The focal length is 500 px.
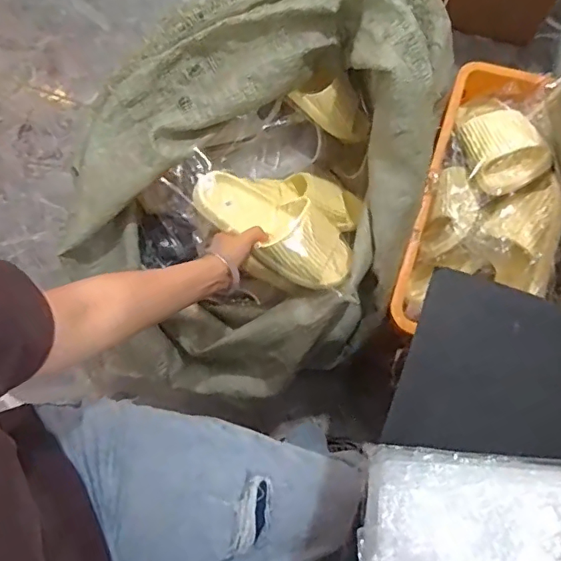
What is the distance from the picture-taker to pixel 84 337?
0.449 metres

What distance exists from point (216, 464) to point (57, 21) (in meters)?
1.388

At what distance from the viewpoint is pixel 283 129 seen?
2.718ft

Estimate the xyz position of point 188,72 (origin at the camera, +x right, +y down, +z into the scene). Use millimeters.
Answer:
(-145, -329, 755)

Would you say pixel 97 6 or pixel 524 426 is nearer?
pixel 524 426

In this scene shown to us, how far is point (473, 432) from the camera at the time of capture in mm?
335

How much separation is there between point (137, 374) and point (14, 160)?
633 mm

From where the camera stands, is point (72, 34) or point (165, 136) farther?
point (72, 34)

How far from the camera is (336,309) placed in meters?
0.723

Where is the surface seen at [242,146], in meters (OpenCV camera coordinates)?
(-0.064, -0.228, 0.821)

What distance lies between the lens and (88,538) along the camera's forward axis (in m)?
0.482

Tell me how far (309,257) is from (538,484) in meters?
0.430

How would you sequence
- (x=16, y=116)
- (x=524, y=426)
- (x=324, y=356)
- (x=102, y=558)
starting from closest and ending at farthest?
(x=524, y=426), (x=102, y=558), (x=324, y=356), (x=16, y=116)

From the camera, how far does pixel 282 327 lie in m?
0.747

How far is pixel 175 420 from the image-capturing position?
1.908ft

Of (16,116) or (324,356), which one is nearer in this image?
(324,356)

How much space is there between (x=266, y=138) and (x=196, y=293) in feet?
1.166

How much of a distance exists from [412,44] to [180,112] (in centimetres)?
34.6

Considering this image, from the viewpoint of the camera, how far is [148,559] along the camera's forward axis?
528 mm

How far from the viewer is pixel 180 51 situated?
0.734m

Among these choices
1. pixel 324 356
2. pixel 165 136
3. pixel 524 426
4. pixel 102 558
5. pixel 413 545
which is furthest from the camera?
pixel 324 356

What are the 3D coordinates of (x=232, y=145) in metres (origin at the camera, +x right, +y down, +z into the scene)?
(-0.080, -0.227, 0.811)

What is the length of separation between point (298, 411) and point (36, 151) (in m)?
0.904
